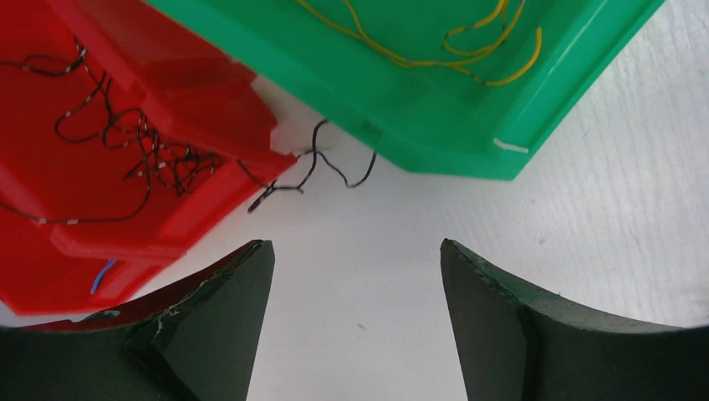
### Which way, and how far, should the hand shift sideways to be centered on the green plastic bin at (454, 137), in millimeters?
Close to 40 millimeters right.

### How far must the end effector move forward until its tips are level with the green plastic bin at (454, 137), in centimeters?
The green plastic bin at (454, 137): 3.2 centimeters.

